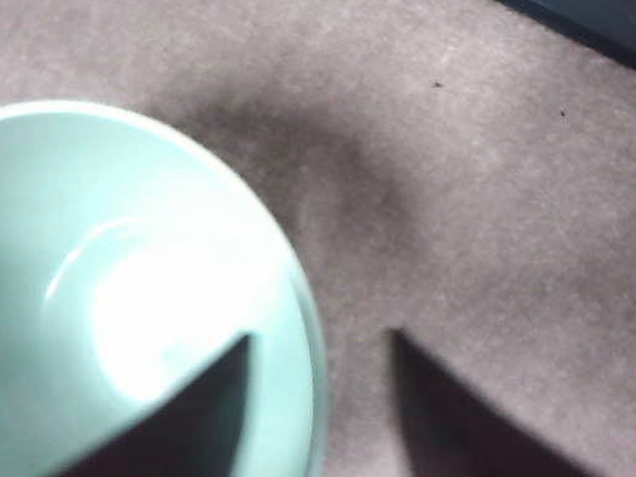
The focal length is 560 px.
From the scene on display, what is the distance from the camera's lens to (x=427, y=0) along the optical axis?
0.159 m

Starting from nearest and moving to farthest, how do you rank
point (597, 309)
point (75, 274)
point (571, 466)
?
point (571, 466)
point (597, 309)
point (75, 274)

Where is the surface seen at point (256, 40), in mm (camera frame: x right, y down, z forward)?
(-18, -60, 168)

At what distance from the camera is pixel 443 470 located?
0.085 m

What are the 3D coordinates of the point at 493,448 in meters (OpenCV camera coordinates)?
(0.024, 0.028, 0.077)

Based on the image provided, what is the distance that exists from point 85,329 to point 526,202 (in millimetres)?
134

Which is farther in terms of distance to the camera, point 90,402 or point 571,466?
point 90,402

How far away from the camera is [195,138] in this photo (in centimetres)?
17.2

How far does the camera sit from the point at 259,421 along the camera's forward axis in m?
0.152

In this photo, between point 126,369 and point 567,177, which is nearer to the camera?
point 567,177

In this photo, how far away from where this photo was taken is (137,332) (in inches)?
6.84

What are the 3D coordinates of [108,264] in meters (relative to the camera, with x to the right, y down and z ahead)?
(-0.063, 0.008, 0.172)

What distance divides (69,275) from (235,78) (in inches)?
3.06

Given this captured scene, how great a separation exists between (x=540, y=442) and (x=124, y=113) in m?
0.101

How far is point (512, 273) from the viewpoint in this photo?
0.155 metres

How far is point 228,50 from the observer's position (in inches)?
6.67

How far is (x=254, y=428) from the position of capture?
15.2 centimetres

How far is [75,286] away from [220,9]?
9.5cm

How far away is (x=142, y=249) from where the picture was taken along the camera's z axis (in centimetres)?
17.1

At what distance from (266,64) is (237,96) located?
13 millimetres

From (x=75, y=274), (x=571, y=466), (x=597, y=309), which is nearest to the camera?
(x=571, y=466)

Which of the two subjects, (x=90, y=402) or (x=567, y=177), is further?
(x=90, y=402)

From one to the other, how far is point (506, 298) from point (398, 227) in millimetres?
35
